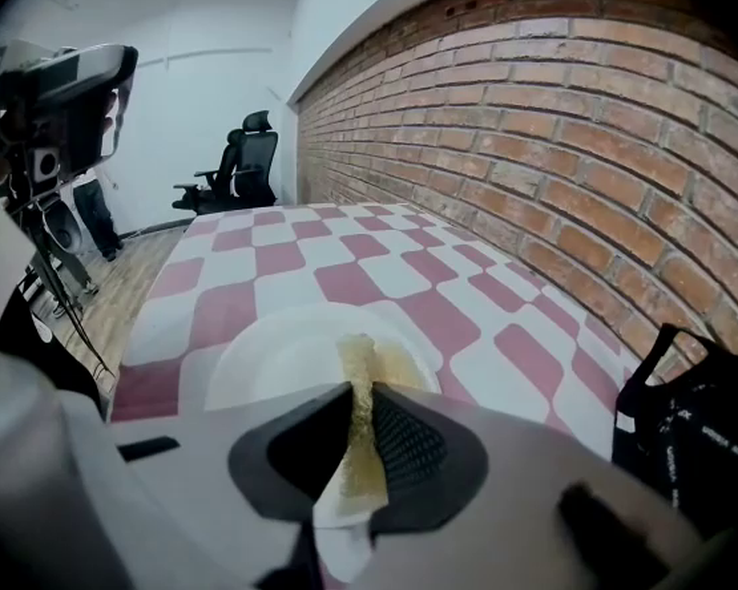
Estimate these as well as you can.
Query: What's the depth to pixel (333, 176), in cm? Roughly is fine. Leave out the unit.
Result: 118
Query: In this picture, how far from the camera is pixel (302, 289), in cm? Roughly is fine. Leave out the unit.
Result: 22
Query: How far does pixel (369, 118) sit from pixel (213, 136), in cm? Roughly is fine. Leave out the unit.
Result: 229
Query: Check whether the distance from the camera to pixel (369, 118) exceeds 40 cm.
Result: Yep
Query: Distance of pixel (371, 419) from camera < 18 cm?
Result: Yep
